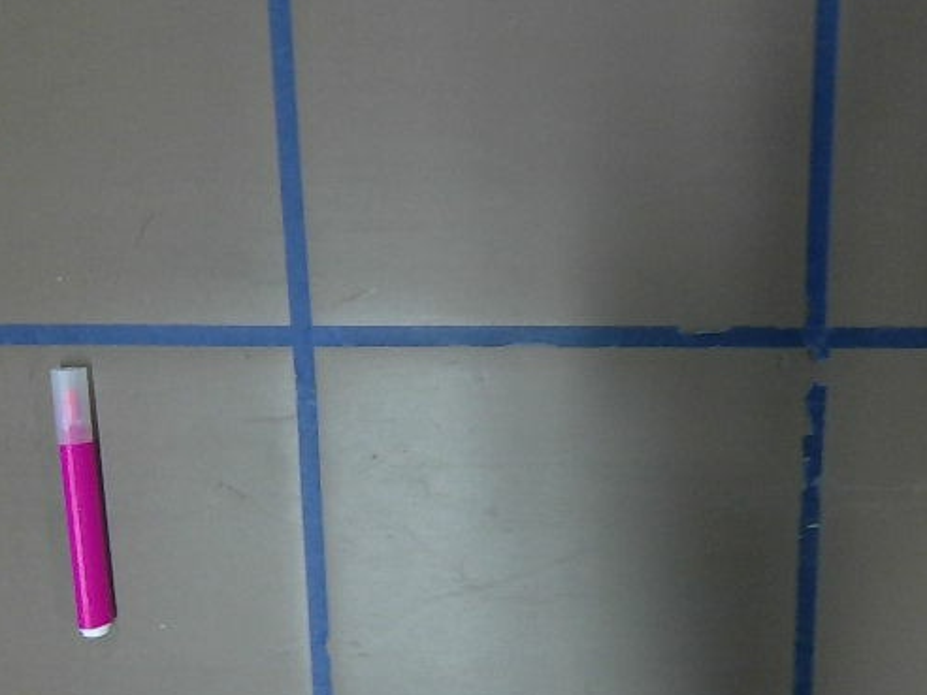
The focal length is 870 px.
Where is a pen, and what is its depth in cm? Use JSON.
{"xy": [87, 501], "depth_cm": 42.2}
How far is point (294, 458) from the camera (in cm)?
42.3
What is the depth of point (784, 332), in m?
0.406
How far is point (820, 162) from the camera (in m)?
0.392
